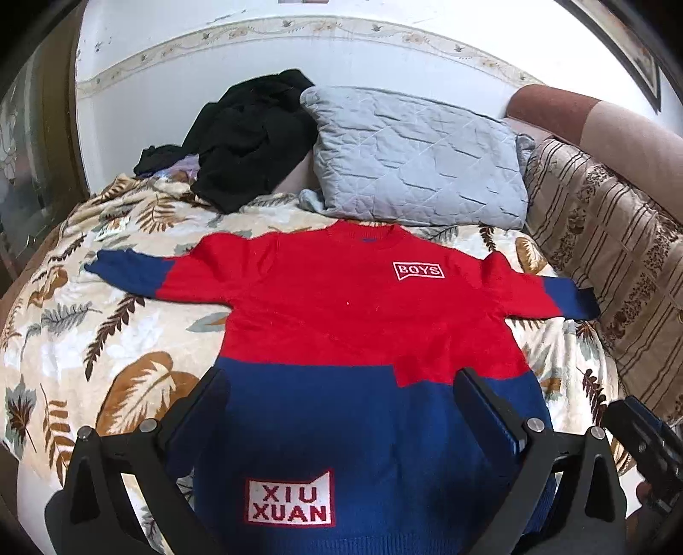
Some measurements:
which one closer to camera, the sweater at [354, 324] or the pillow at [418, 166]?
The sweater.
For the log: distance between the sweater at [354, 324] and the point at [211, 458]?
Approx. 23 cm.
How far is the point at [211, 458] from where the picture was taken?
Approx. 18 cm.
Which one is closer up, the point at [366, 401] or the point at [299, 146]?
The point at [366, 401].
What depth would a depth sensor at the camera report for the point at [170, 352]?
Approx. 26 cm.
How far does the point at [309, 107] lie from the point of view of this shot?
Approx. 50 cm.
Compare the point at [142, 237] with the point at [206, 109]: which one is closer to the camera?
The point at [142, 237].
